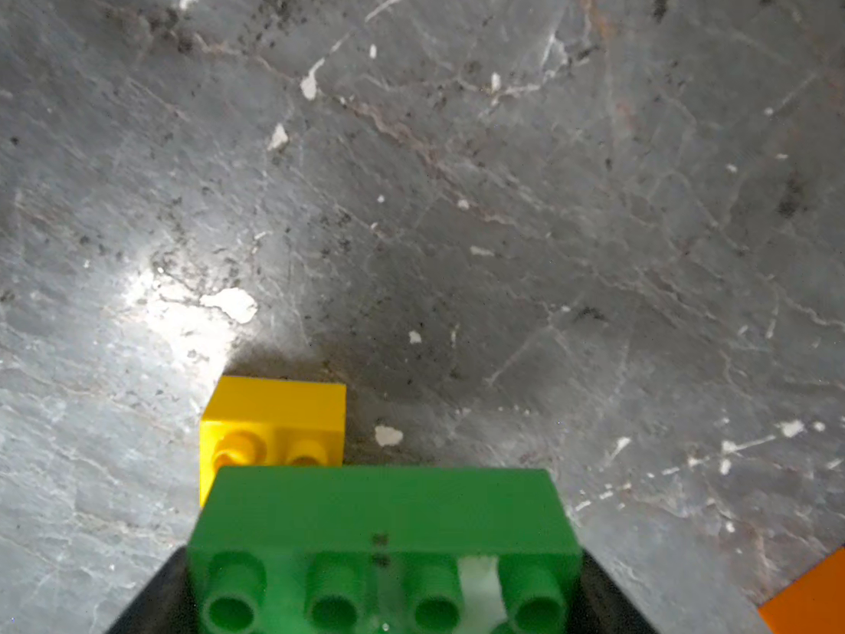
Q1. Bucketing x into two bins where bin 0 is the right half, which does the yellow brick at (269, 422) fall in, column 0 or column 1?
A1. column 1

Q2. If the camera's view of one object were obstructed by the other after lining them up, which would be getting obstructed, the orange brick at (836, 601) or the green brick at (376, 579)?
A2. the orange brick

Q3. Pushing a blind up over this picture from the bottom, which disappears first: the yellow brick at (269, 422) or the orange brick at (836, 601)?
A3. the orange brick

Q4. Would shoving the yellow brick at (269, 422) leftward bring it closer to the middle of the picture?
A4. no

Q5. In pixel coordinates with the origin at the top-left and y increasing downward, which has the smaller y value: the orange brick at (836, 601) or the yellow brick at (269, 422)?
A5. the yellow brick

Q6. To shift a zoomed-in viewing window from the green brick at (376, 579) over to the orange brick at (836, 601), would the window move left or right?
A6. right

